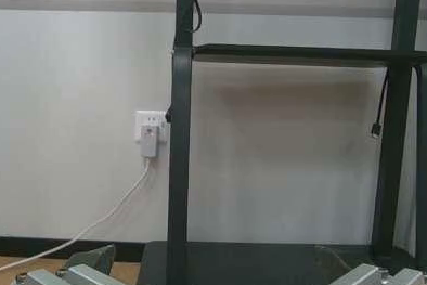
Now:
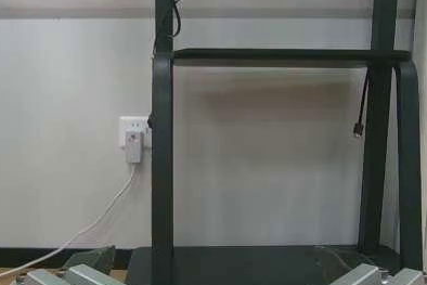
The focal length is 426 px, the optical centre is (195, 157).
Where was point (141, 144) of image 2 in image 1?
[157, 138]
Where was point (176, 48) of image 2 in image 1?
[196, 43]
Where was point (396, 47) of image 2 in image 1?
[416, 47]
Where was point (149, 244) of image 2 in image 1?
[164, 238]
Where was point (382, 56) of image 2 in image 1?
[402, 57]
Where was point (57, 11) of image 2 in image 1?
[77, 3]
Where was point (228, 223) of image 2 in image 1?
[240, 220]
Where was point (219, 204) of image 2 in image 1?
[232, 200]
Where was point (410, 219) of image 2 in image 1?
[426, 221]
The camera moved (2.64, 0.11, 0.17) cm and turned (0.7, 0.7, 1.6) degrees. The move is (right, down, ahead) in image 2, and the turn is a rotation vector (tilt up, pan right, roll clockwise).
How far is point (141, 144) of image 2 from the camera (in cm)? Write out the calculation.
Same point in image 1: (157, 138)
Lens distortion: small
Corrected for the turn = (157, 138) rotated by (-0.7, -0.7, -1.6) degrees = (151, 144)
Disparity in x = 151 − 141 = 10 px
Pixels from centre = 151 − 195 = -44 px
Depth = (focal length × move right − pixels from centre × move ahead) / disparity = (426 × 2.64 − (-44) × 0.17) / 10 = (1124.64 − (-7.48)) / 10 = 1132.12 / 10 = 113.2 cm
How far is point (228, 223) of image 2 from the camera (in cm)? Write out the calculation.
Same point in image 1: (240, 220)
Lens distortion: small
Corrected for the turn = (240, 220) rotated by (-0.7, -0.7, -1.6) degrees = (237, 224)
Disparity in x = 237 − 228 = 9 px, too small to triangulate
Depth by eye ≈ 119.3 cm
